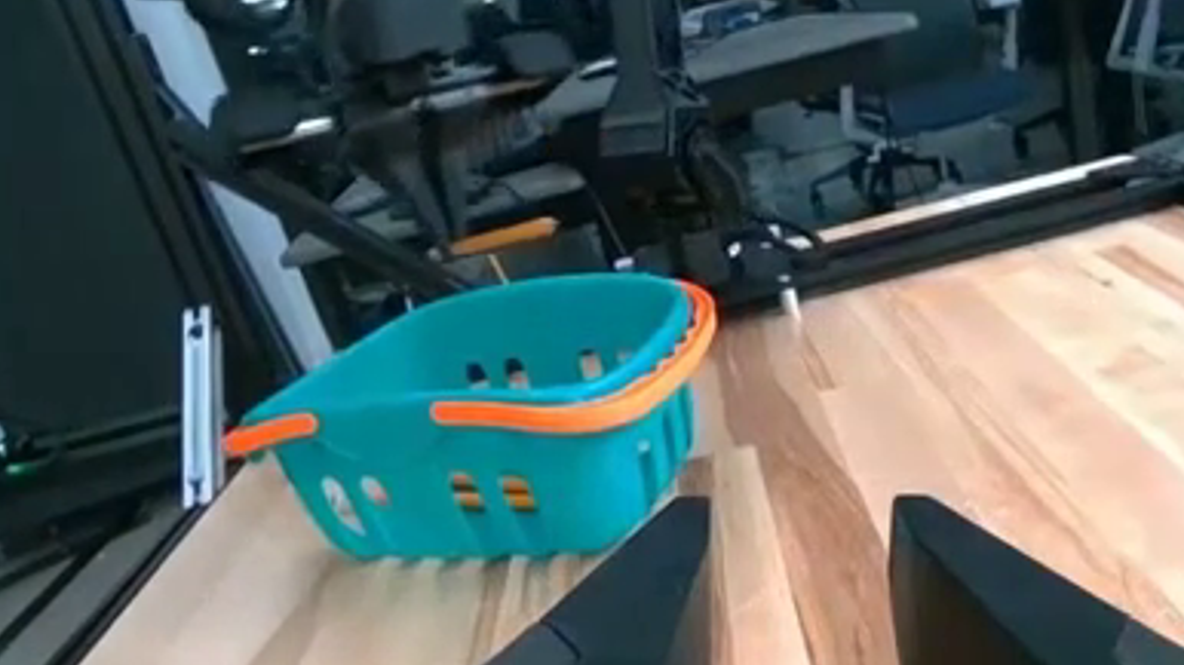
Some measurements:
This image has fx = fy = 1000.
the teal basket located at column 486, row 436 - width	9 inches.
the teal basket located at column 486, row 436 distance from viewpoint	18 inches.
